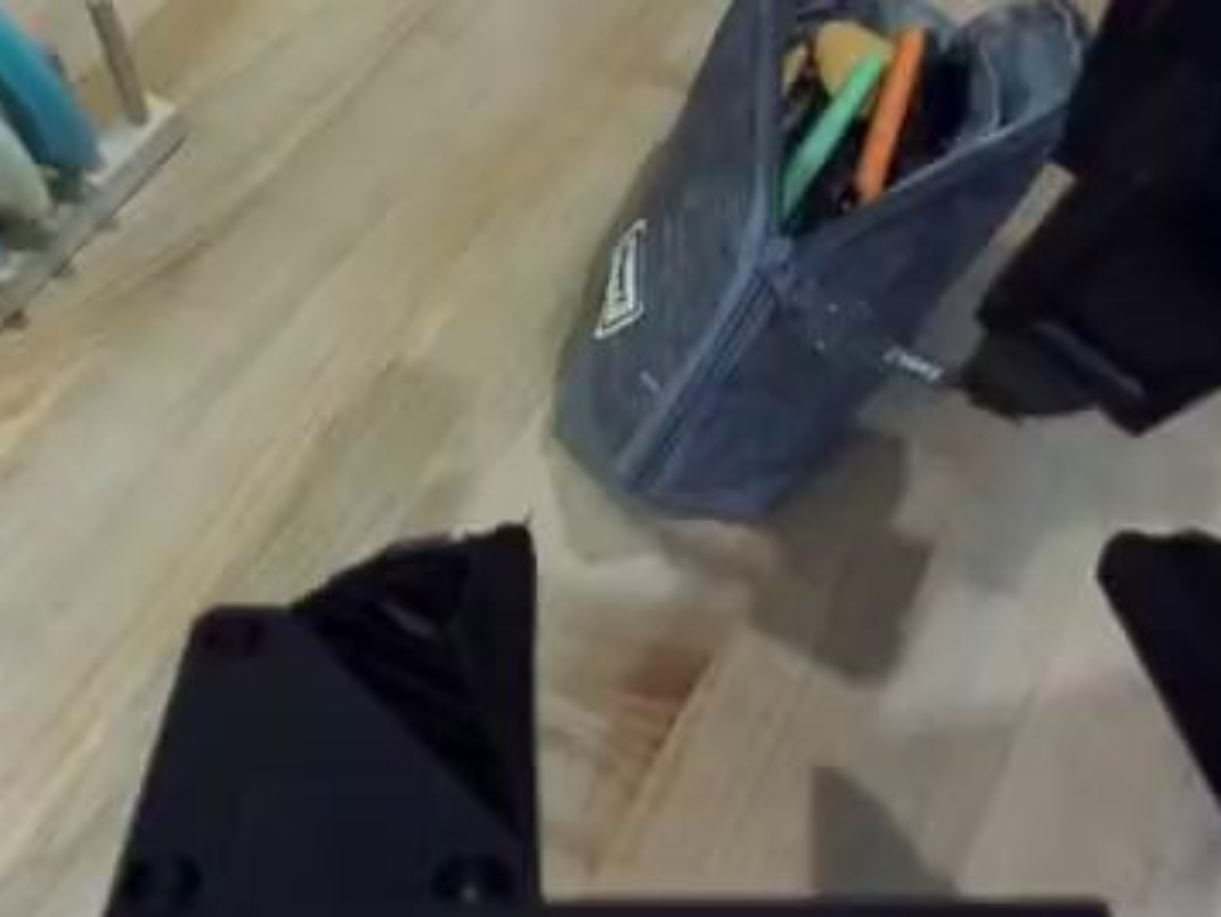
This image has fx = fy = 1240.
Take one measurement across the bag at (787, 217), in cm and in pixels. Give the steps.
Physical span: about 10.3 cm
Opposite edges: (656, 148), (943, 300)
Apparent span = sqrt((943 - 656)^2 + (300 - 148)^2) = 325 px
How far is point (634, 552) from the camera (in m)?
0.40
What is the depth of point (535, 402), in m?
0.42
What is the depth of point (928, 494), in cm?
41.7
